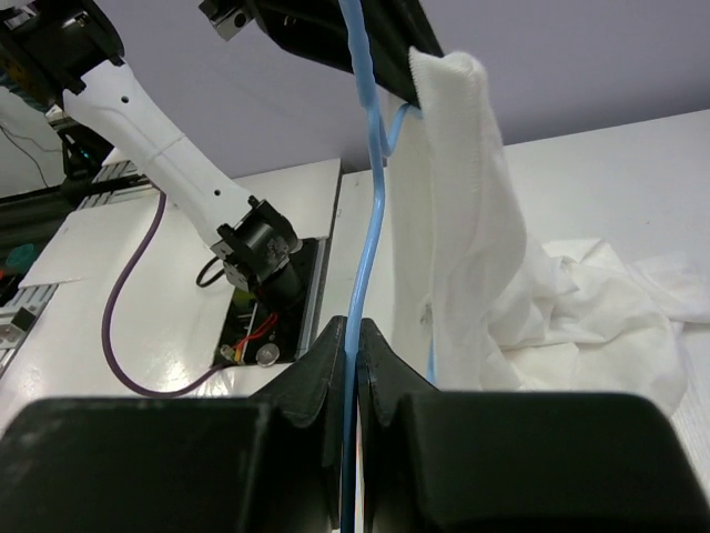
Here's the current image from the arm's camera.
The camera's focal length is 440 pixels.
Query: How much distance separates the camera from point (102, 99)?
Result: I'd estimate 15 inches.
Query: Distance between point (269, 269) and point (598, 29) please
Result: Estimated: 20 inches.
Query: the depth at point (139, 154)?
Result: That's 16 inches.
Query: what is distance of point (385, 355) to the camera
Result: Roughly 4 inches.
